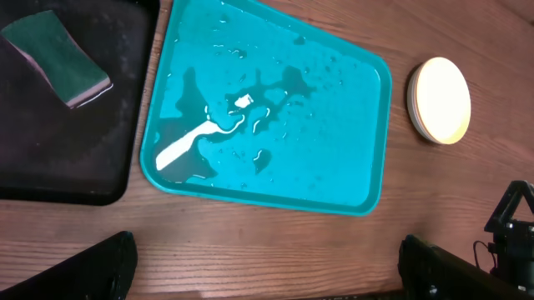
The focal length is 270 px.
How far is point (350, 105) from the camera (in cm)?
49.6
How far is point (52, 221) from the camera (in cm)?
31.1
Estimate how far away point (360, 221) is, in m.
0.500
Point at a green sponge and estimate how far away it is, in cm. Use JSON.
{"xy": [57, 57], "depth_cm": 29.1}
